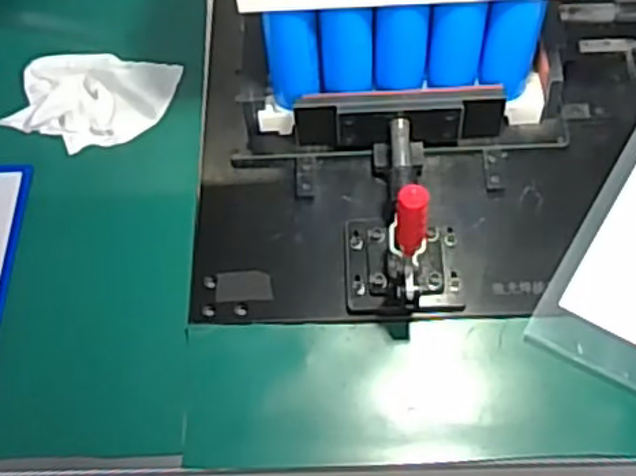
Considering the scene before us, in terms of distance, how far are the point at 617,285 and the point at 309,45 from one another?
0.296m

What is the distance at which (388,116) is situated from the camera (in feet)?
2.163

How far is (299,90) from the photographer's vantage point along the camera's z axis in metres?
0.663

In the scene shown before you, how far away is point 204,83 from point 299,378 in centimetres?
29.6

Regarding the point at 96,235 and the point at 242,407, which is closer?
the point at 242,407

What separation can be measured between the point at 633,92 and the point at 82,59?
0.487m

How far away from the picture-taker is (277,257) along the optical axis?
0.649m

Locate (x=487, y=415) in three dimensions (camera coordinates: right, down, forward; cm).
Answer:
(12.7, 13.2, 60.2)

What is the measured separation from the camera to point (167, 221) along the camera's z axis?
2.210 ft

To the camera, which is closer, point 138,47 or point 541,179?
point 541,179

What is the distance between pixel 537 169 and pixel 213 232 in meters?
0.270

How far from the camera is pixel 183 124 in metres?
0.724

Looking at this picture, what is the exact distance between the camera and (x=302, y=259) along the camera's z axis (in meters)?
0.646

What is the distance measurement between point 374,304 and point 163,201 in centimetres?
20.2

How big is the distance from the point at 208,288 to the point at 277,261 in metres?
0.059

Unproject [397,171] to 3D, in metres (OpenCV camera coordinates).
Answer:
(0.061, -0.051, 0.633)

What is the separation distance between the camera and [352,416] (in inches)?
23.78

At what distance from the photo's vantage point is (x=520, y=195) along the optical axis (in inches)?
26.27

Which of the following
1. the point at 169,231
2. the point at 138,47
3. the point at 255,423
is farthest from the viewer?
the point at 138,47

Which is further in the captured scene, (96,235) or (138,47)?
(138,47)

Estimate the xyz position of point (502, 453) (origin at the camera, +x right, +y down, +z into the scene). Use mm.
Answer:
(138, 161, 600)

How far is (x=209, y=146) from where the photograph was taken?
0.706 meters

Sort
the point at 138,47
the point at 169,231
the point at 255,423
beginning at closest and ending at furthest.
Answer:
the point at 255,423 → the point at 169,231 → the point at 138,47
